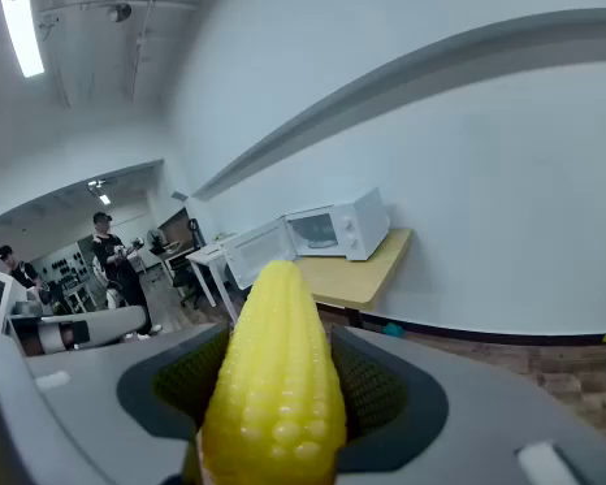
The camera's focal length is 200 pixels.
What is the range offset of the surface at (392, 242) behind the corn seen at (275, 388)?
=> Around 82.3 cm deeper.
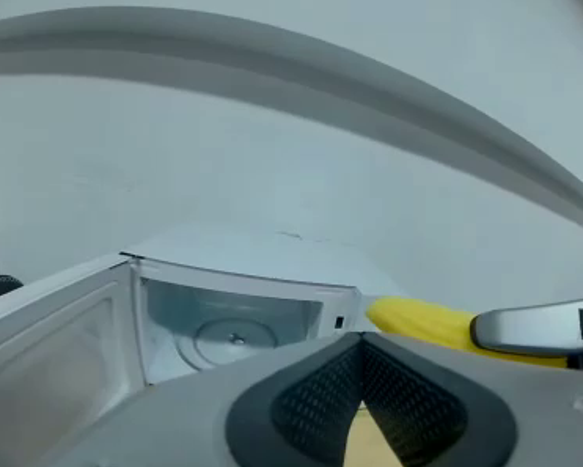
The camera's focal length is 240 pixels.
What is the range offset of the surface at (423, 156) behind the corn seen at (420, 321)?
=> Around 53.0 cm deeper.
